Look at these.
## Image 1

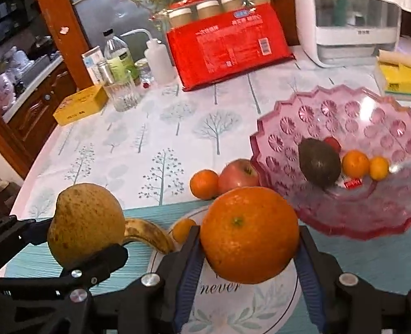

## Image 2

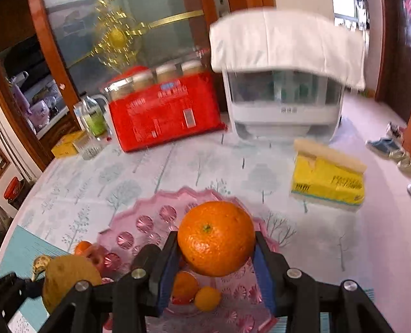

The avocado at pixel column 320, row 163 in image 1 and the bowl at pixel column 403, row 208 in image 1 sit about 125 mm from each other.
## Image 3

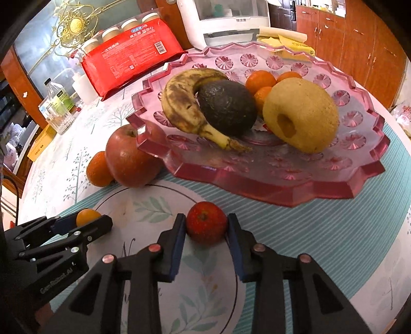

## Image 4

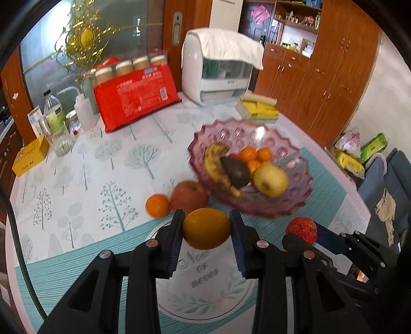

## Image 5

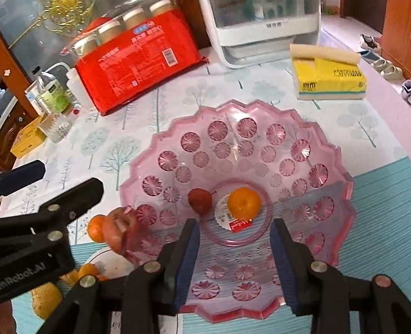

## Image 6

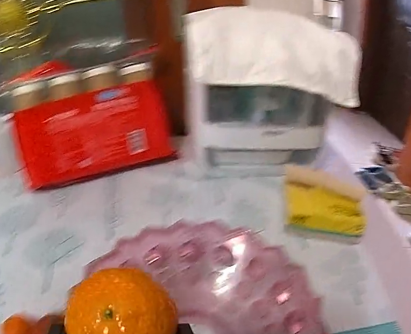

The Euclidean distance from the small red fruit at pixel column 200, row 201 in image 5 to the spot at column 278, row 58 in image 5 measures 385 mm.
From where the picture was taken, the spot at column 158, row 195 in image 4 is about 271 mm away.
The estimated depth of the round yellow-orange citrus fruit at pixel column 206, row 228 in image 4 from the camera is 99 mm.
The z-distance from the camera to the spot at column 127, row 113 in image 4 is 414 mm.
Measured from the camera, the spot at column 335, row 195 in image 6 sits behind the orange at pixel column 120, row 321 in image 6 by 412 mm.
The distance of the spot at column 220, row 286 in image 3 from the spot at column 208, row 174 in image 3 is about 93 mm.
